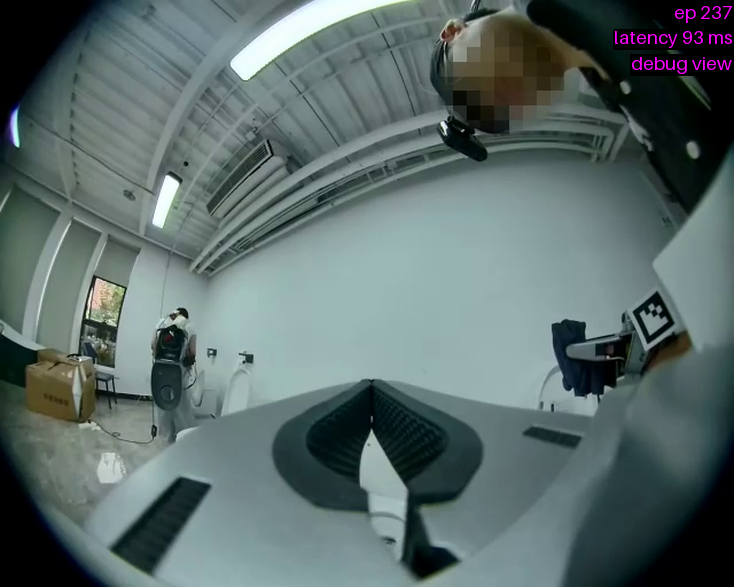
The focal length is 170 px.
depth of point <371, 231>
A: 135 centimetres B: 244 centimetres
A

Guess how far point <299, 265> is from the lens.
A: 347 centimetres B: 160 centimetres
B

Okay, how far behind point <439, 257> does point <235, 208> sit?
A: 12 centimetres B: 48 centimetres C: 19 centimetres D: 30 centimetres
B

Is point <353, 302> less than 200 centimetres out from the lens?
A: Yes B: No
A

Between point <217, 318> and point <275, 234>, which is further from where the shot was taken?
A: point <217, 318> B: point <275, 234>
A

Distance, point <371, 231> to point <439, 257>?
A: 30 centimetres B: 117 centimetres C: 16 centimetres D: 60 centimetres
D

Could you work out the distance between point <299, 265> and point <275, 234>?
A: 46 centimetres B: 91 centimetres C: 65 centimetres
C

